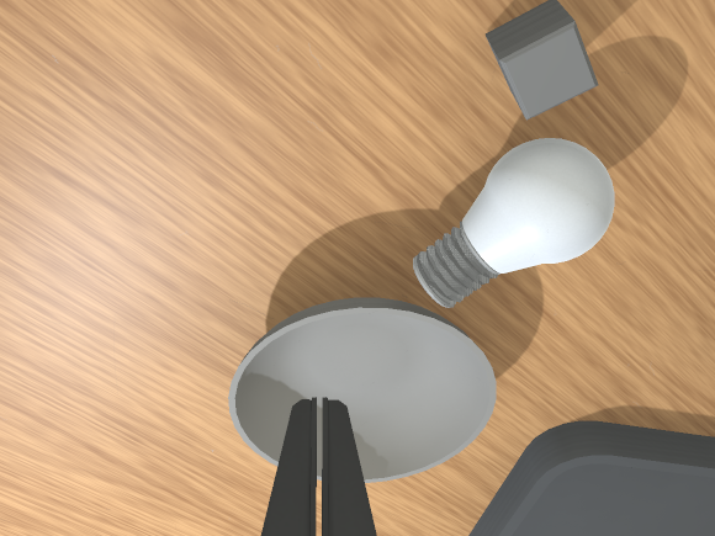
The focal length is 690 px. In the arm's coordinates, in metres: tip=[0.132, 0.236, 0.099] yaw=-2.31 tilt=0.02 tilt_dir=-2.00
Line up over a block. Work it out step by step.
Block: at (543, 58)
Going straight down, the gripper lands at: (312, 36)
Gap right in the picture ≈ 0.074 m
Gap up in the picture ≈ 0.002 m
Picture right, in the arm's axes = (cos(yaw), sin(yaw)) = (cos(-2.31), sin(-2.31)) = (-0.674, -0.739)
Picture up, in the arm's axes = (-sin(yaw), cos(yaw)) = (0.739, -0.674)
Move = gap right × picture right + gap up × picture up = 0.074 × (-0.674, -0.739) + 0.002 × (0.739, -0.674) = (-0.048, -0.056) m
Target = tip + move = (0.132, 0.236) + (-0.048, -0.056) = (0.084, 0.180) m
Distance to move = √((-0.048)² + (-0.056)²) = 0.074 m
Lined up before moving (within 0.02 m)? 0.074 ≥ 0.02, so no
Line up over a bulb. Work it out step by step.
Bulb: at (522, 219)
Going straight down, the gripper lands at: (312, 36)
Gap right in the picture ≈ 0.072 m
Gap up in the picture ≈ -0.051 m
Picture right, in the arm's axes = (cos(yaw), sin(yaw)) = (cos(-2.31), sin(-2.31)) = (-0.674, -0.739)
Picture up, in the arm's axes = (-sin(yaw), cos(yaw)) = (0.739, -0.674)
Move = gap right × picture right + gap up × picture up = 0.072 × (-0.674, -0.739) + (-0.051) × (0.739, -0.674) = (-0.086, -0.019) m
Target = tip + move = (0.132, 0.236) + (-0.086, -0.019) = (0.046, 0.217) m
Distance to move = √((-0.086)² + (-0.019)²) = 0.088 m
Lined up before moving (within 0.02 m)? 0.088 ≥ 0.02, so no
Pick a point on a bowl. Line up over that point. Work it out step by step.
Bowl: at (379, 377)
Going straight down, the gripper lands at: (312, 36)
Gap right in the picture ≈ 0.032 m
Gap up in the picture ≈ -0.172 m
Picture right, in the arm's axes = (cos(yaw), sin(yaw)) = (cos(-2.31), sin(-2.31)) = (-0.674, -0.739)
Picture up, in the arm's axes = (-sin(yaw), cos(yaw)) = (0.739, -0.674)
Move = gap right × picture right + gap up × picture up = 0.032 × (-0.674, -0.739) + (-0.172) × (0.739, -0.674) = (-0.149, 0.092) m
Target = tip + move = (0.132, 0.236) + (-0.149, 0.092) = (-0.017, 0.328) m
Distance to move = √((-0.149)² + 0.092²) = 0.175 m
Lined up before moving (within 0.02 m)? 0.175 ≥ 0.02, so no
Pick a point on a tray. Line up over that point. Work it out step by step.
Tray: at (607, 487)
Going straight down, the gripper lands at: (312, 36)
Gap right in the picture ≈ 0.171 m
Gap up in the picture ≈ -0.271 m
Picture right, in the arm's axes = (cos(yaw), sin(yaw)) = (cos(-2.31), sin(-2.31)) = (-0.674, -0.739)
Picture up, in the arm's axes = (-sin(yaw), cos(yaw)) = (0.739, -0.674)
Move = gap right × picture right + gap up × picture up = 0.171 × (-0.674, -0.739) + (-0.271) × (0.739, -0.674) = (-0.316, 0.056) m
Target = tip + move = (0.132, 0.236) + (-0.316, 0.056) = (-0.184, 0.292) m
Distance to move = √((-0.316)² + 0.056²) = 0.321 m
Lined up before moving (within 0.02 m)? 0.321 ≥ 0.02, so no
